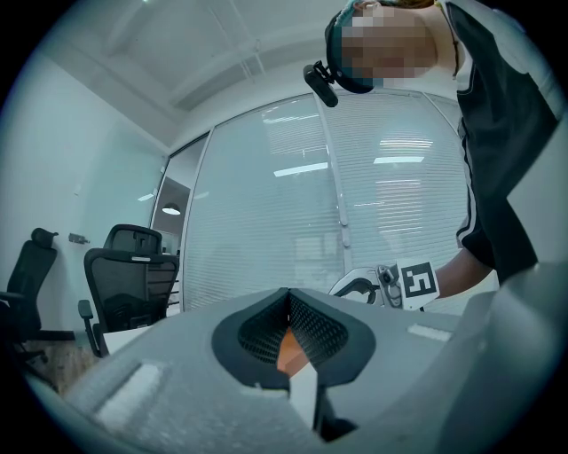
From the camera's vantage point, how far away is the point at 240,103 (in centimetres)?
116.1

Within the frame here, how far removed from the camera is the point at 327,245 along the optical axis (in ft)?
2.073

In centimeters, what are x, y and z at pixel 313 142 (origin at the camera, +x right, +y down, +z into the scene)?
(18.9, -54.0, 78.2)

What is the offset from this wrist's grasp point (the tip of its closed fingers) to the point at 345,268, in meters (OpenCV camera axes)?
(0.274, 0.148, 0.464)

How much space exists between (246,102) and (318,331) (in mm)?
1818

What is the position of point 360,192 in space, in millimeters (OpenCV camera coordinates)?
(396, -168, 635)

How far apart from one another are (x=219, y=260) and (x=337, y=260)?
0.699 metres

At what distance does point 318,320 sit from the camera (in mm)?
66

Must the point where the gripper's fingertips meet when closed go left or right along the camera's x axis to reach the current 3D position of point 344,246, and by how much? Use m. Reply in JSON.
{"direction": "right", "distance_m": 0.276}

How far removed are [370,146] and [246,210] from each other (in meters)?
0.868

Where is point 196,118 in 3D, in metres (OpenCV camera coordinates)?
(-1.310, -1.591, 1.461)

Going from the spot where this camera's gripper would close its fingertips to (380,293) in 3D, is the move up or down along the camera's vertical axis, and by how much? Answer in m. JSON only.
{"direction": "down", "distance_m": 0.073}

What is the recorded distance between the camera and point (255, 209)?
792 mm

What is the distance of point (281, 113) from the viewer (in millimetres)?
938

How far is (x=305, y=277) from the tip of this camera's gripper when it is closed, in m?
0.566

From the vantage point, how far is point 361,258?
569 millimetres

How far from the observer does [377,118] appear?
69.0 centimetres

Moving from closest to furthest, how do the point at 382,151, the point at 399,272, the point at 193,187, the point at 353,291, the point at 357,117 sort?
1. the point at 399,272
2. the point at 353,291
3. the point at 382,151
4. the point at 357,117
5. the point at 193,187

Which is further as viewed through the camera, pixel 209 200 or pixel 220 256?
pixel 209 200

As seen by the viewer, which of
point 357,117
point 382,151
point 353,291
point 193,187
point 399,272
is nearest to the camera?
point 399,272

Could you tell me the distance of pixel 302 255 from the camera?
0.656 metres

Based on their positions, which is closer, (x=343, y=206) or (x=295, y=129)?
(x=343, y=206)

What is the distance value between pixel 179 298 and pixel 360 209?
4.605 ft

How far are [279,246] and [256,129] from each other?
982mm

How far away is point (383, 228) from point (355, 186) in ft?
0.849

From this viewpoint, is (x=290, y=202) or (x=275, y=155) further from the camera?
(x=275, y=155)

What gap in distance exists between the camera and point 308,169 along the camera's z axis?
748 millimetres
